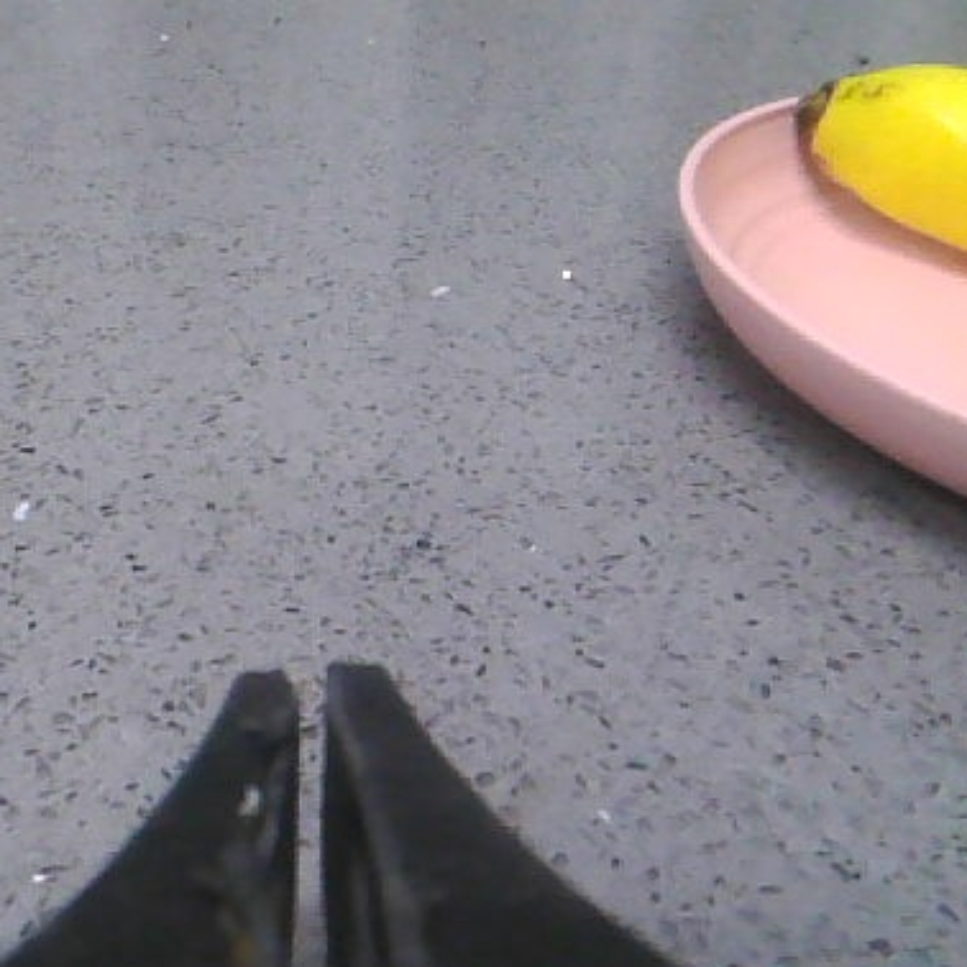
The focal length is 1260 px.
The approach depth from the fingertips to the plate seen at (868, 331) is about 17.1 cm.
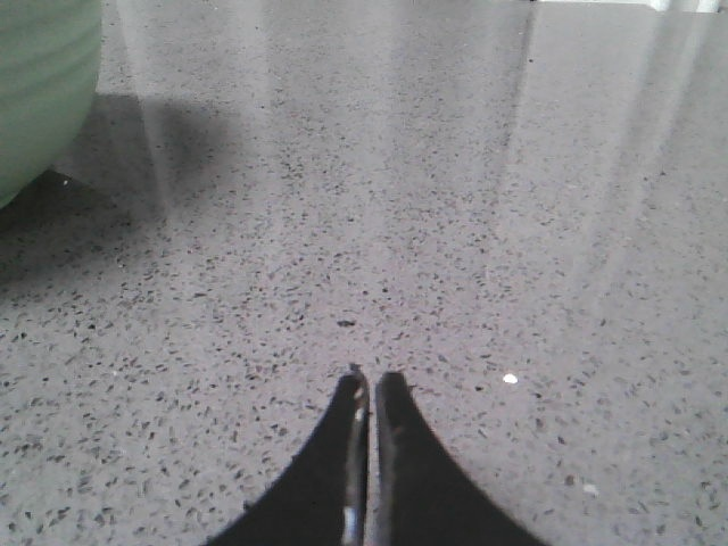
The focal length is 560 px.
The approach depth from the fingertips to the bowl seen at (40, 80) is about 10.2 cm.
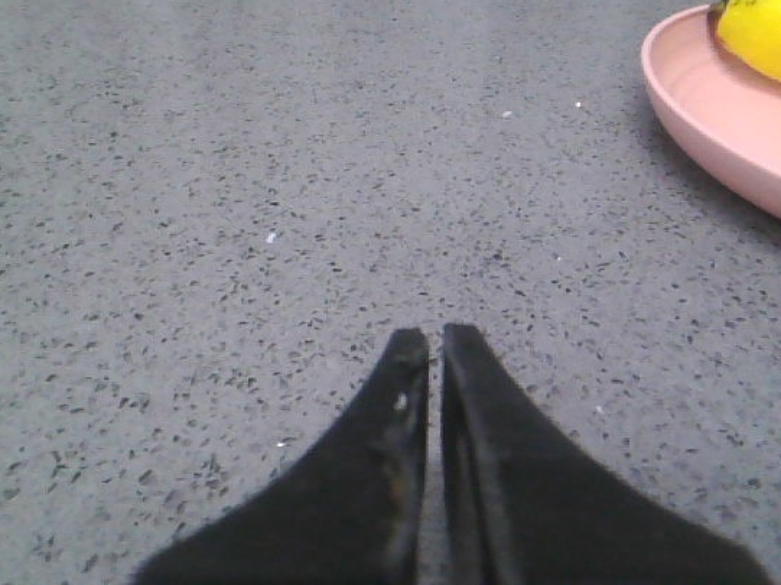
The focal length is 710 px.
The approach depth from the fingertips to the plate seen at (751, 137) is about 17.1 cm.
